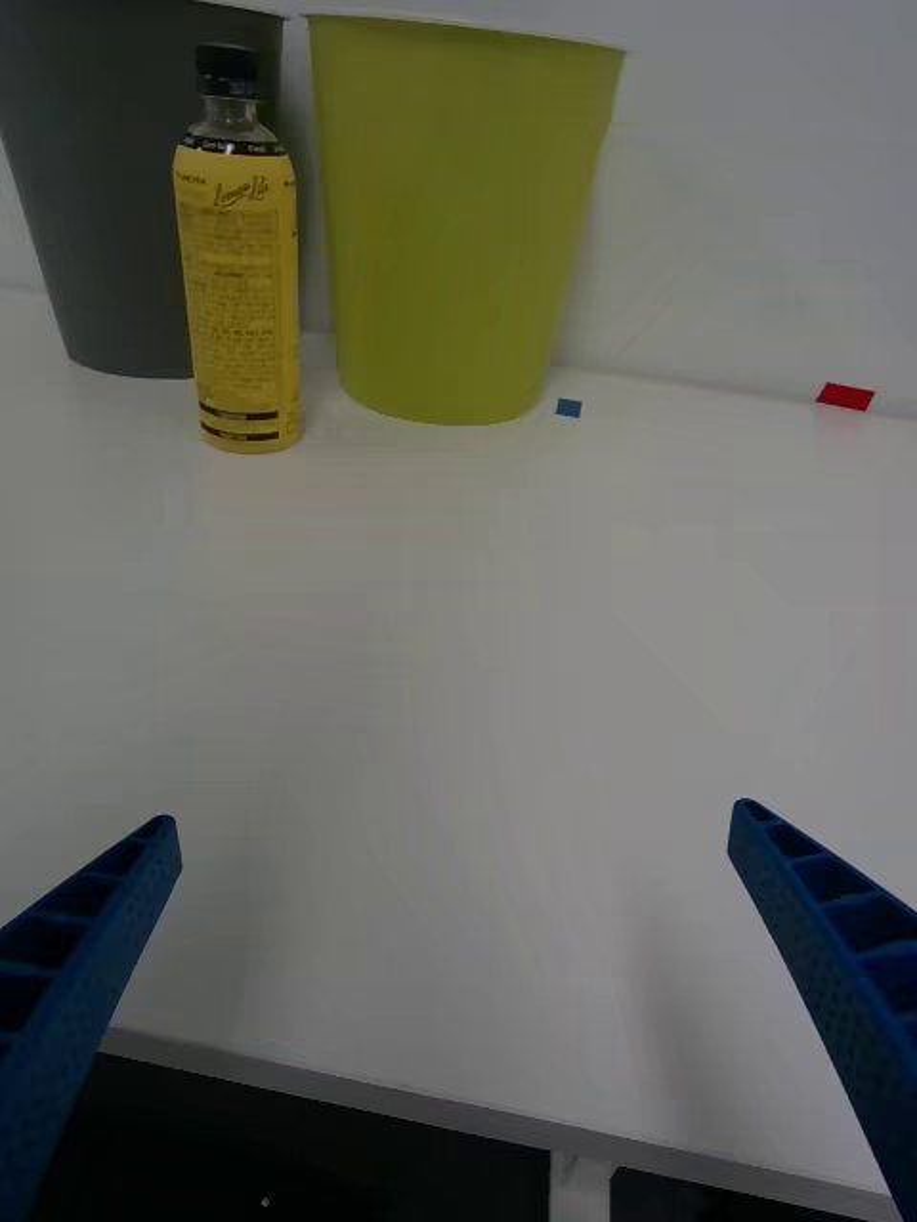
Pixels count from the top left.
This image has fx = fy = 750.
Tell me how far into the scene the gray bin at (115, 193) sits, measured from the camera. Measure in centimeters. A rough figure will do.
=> Approx. 47 cm
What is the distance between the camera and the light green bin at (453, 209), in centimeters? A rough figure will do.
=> Approx. 44 cm
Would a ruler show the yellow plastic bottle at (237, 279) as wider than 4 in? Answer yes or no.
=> No
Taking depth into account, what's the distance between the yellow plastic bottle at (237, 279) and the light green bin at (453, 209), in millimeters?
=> Approx. 137 mm
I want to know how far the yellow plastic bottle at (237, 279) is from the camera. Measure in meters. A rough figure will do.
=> Approx. 0.40 m
